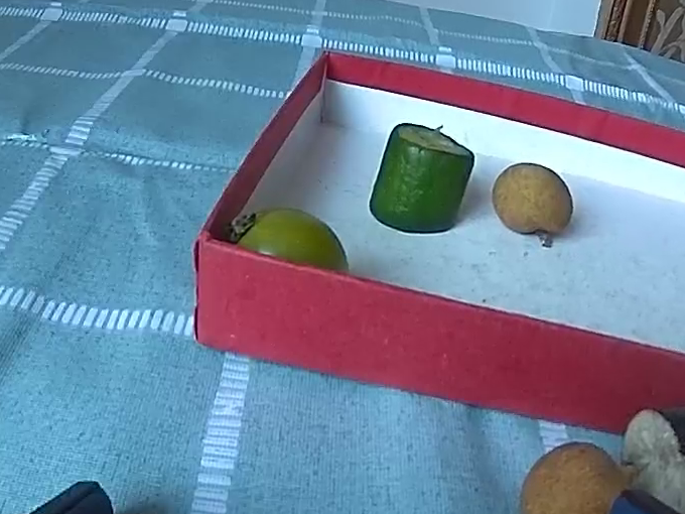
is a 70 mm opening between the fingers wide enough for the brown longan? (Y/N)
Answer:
Y.
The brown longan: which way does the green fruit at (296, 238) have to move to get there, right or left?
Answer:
right
